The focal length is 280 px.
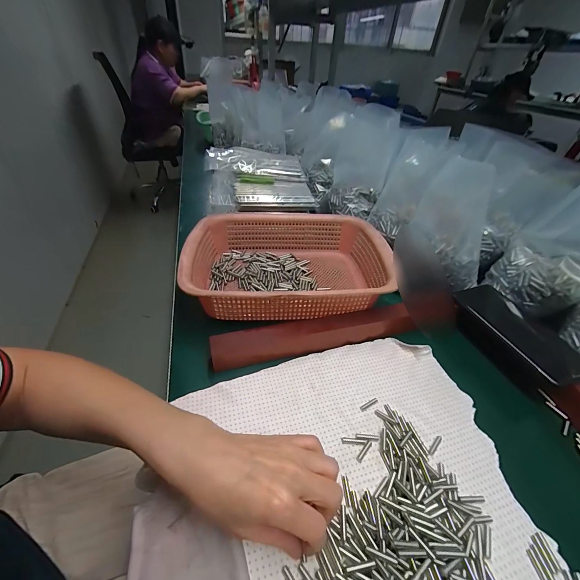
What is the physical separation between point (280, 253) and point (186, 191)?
1.174 feet

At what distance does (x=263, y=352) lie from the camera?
1.127ft

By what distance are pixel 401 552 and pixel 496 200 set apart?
1.531 feet

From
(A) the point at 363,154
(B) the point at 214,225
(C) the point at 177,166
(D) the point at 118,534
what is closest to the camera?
(D) the point at 118,534

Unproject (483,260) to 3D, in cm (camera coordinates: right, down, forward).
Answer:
(33.8, -5.1, 48.9)

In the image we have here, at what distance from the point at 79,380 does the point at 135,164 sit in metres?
2.164

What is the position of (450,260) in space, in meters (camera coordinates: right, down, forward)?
(0.233, -0.042, 0.407)

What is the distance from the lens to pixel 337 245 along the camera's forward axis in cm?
53.2

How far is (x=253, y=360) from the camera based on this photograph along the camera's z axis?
345mm

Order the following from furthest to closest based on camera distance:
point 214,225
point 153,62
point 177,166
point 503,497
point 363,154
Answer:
point 177,166 > point 153,62 > point 363,154 > point 214,225 > point 503,497

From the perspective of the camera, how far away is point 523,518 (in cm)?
24.3

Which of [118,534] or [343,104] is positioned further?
[343,104]

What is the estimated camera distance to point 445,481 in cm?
25.5

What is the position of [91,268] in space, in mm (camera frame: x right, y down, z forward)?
(-1219, -133, 1718)

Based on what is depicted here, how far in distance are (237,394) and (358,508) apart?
0.507 ft

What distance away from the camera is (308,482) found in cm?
20.1

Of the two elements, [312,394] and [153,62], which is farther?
[153,62]

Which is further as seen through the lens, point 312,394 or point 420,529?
point 312,394

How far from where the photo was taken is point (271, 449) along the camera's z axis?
0.698 ft

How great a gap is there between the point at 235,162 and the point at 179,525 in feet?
1.726

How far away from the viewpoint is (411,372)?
0.356 metres

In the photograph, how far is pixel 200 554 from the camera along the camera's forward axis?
21.0cm

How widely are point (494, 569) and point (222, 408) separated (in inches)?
10.28
